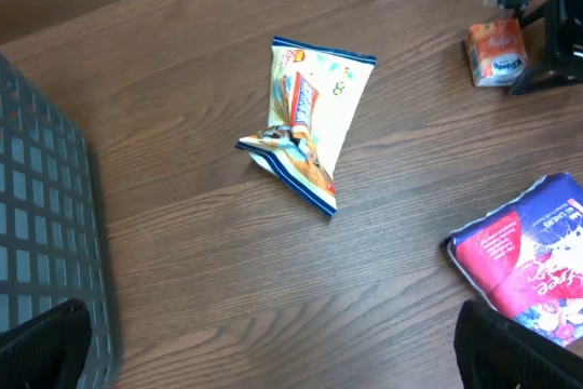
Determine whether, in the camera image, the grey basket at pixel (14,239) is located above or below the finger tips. Above
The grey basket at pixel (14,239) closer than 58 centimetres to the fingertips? Yes
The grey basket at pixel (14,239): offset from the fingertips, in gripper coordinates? Left 20.0 centimetres, down 8.1 centimetres, forward 16.1 centimetres
